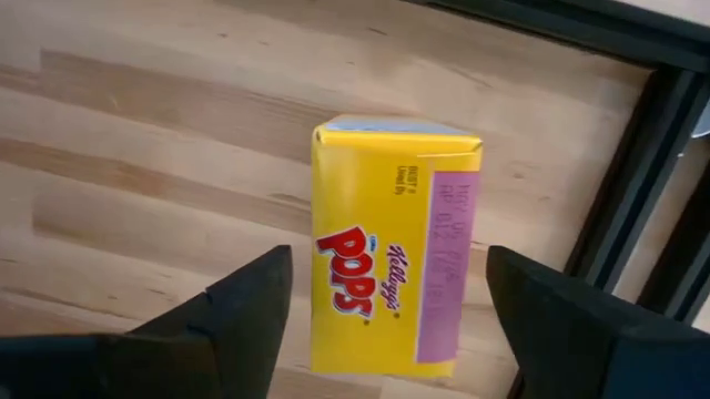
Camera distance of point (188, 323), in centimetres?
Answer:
The photo places point (188, 323) at a depth of 6.1 cm.
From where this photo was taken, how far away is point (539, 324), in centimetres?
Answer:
The z-distance from the camera to point (539, 324) is 8.0 cm.
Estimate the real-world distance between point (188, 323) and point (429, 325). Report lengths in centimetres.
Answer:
A straight line from point (188, 323) to point (429, 325) would be 6.4 cm long.
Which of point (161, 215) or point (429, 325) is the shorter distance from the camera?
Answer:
Comparing point (161, 215) and point (429, 325), the smaller distance from the camera belongs to point (429, 325).
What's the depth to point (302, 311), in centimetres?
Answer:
From the viewpoint of this photo, point (302, 311) is 23.9 cm away.
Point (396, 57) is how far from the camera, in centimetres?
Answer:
From the viewpoint of this photo, point (396, 57) is 19.3 cm away.
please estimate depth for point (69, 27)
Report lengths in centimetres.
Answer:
The distance between the camera and point (69, 27) comes out to 19.5 cm.
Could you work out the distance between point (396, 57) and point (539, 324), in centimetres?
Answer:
As the crow flies, point (396, 57) to point (539, 324) is 15.5 cm.
